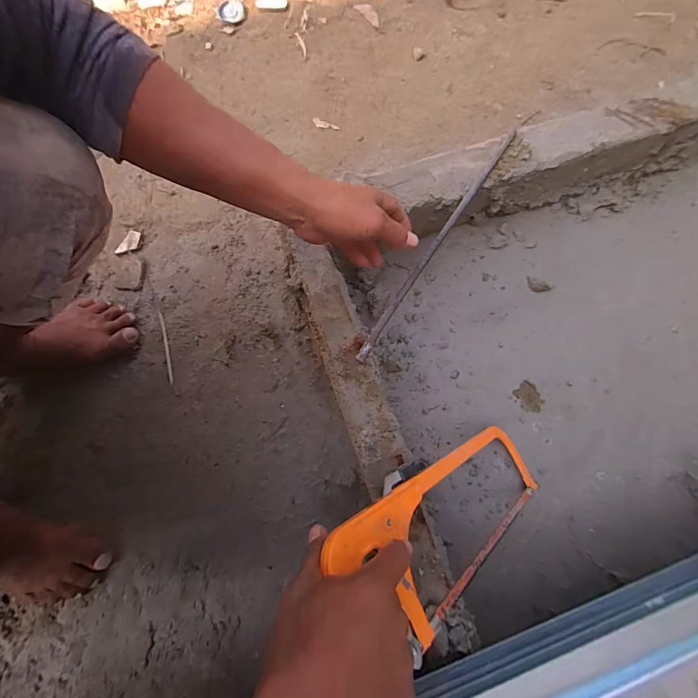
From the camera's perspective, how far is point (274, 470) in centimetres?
56.3

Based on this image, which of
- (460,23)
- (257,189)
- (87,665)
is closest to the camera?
(257,189)

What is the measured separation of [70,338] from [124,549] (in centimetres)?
33.2

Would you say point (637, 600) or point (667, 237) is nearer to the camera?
point (637, 600)

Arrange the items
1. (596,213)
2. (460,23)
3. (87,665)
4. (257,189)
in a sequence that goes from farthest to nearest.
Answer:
1. (460,23)
2. (596,213)
3. (87,665)
4. (257,189)

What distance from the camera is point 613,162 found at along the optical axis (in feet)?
1.99

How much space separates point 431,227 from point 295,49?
0.49m

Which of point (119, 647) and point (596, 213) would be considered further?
point (596, 213)

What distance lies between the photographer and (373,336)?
1.517 feet

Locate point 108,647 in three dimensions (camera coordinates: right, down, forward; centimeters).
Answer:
(-34.2, 42.4, 52.3)

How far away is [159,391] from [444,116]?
2.350 feet

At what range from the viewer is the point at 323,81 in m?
0.72

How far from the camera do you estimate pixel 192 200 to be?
2.175ft

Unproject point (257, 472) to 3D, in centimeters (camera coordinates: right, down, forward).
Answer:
(-14.0, 18.9, 56.5)

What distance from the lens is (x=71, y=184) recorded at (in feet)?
0.94

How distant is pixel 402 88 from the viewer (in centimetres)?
72.0

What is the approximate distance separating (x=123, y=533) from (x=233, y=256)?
1.528 feet

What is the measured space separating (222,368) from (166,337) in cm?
11.2

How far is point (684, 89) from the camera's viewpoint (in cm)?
57.0

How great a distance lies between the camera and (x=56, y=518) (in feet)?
1.77

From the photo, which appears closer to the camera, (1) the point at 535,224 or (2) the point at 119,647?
(2) the point at 119,647

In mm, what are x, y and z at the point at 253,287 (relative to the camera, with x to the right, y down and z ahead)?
(-164, -105, 630)

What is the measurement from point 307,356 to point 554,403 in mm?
409
